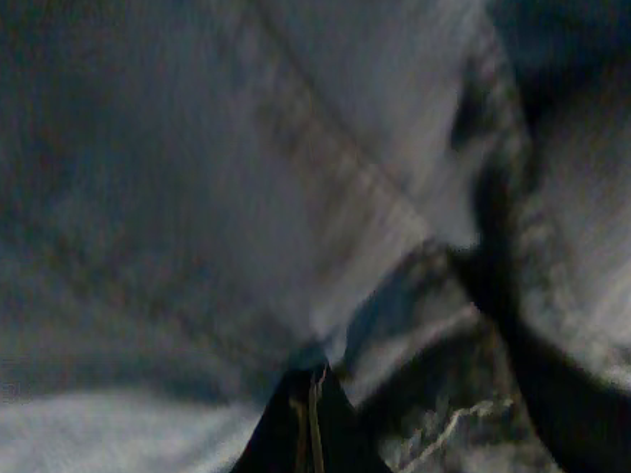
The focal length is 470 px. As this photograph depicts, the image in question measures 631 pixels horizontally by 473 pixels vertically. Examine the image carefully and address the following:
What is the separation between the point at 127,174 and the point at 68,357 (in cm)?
4.9

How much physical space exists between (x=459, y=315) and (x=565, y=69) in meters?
0.065

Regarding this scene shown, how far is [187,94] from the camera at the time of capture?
3.29 inches

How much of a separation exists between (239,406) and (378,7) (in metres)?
0.100

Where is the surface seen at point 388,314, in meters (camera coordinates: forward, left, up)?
(0.122, -0.019, -0.020)

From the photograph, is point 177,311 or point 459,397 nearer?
point 177,311

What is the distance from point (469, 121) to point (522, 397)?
9.0cm

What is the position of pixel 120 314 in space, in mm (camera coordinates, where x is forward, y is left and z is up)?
(105, 45, -18)

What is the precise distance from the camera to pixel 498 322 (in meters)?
0.129

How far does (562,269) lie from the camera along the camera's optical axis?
0.397 ft

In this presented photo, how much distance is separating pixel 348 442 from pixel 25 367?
3.28 inches

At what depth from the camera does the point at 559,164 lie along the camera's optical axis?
0.362 feet

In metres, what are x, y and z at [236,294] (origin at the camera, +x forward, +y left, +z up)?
(0.108, 0.018, -0.013)

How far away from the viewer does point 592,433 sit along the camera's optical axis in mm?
149

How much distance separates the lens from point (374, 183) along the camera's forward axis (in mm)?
104

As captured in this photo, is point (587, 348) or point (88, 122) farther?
point (587, 348)

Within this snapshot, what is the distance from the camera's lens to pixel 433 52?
91mm

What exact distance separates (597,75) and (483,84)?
0.026 m

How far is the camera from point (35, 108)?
0.264 ft

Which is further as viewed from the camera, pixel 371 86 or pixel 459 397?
pixel 459 397

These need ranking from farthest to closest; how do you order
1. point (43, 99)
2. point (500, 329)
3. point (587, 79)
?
1. point (500, 329)
2. point (587, 79)
3. point (43, 99)

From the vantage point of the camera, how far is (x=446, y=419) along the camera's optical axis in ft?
0.451

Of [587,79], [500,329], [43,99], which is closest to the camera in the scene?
[43,99]
